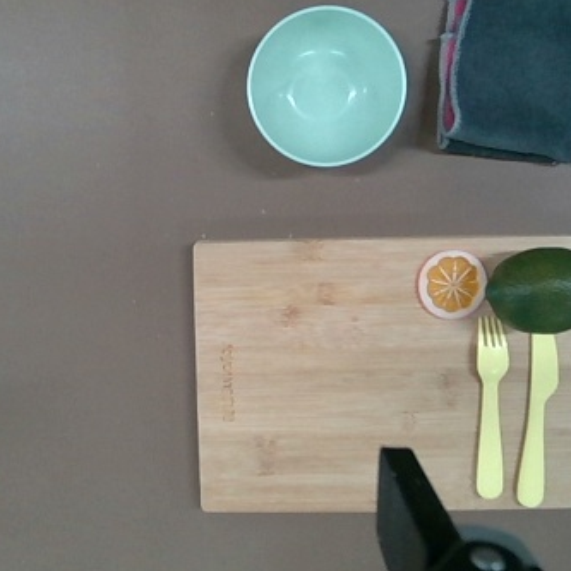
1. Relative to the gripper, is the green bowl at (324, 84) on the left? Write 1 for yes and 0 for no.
0
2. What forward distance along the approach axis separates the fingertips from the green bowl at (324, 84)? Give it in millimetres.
The forward offset of the green bowl at (324, 84) from the gripper's fingertips along the approach axis is 392 mm.
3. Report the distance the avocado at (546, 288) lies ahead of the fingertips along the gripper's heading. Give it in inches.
In the gripper's forward direction, the gap from the tips to the avocado at (546, 288) measures 13 in.
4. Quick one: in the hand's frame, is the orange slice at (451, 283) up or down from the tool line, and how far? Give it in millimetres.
For the arm to point straight at the orange slice at (451, 283), its up/down shift in the gripper's own frame is 36 mm down.
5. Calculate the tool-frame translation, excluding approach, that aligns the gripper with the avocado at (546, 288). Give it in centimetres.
Aligning the claw with the avocado at (546, 288) in the gripper's own frame takes 25 cm right and 3 cm down.
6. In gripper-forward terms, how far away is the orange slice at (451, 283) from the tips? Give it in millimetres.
Depth-wise, along the approach, the orange slice at (451, 283) lies in front of the fingers by 379 mm.
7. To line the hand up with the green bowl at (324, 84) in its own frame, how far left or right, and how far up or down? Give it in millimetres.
The alignment correction needed for the green bowl at (324, 84) in the tool frame is 90 mm right and 126 mm up.
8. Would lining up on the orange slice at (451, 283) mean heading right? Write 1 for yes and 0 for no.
1
